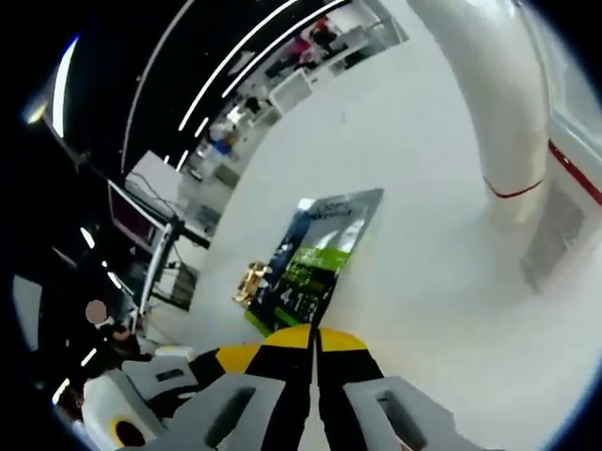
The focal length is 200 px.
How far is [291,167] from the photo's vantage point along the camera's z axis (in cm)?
35.8

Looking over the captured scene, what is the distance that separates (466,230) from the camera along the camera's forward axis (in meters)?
0.100

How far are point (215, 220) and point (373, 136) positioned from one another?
11.915 feet

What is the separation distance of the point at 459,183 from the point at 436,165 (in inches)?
1.18

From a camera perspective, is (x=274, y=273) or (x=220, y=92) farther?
(x=220, y=92)

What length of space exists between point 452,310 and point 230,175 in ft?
10.960

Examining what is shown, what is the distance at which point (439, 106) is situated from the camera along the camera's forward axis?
166mm

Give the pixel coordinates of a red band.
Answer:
(509, 195)

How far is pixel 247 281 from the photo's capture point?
25.1 centimetres

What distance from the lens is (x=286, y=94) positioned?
1.292m

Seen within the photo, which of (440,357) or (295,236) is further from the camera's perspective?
(295,236)

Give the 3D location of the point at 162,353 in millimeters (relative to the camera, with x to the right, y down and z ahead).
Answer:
(-106, 83, 89)

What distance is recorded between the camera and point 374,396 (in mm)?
48

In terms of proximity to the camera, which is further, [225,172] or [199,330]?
[225,172]

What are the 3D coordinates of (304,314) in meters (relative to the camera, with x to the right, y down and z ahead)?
(-0.007, 0.060, 0.143)

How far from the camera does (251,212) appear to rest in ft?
1.244

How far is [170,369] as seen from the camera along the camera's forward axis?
8.7 centimetres

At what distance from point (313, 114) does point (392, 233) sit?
1.594 feet
